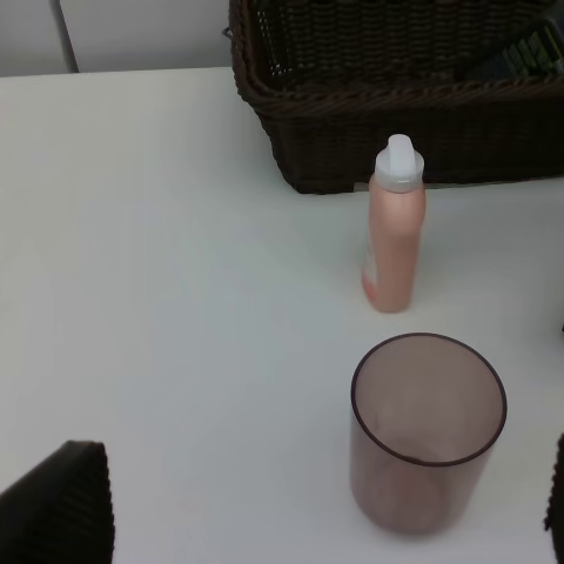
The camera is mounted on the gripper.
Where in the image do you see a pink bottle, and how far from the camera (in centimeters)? (397, 235), 41.9 centimetres
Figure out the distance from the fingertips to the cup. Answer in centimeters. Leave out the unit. 27.3
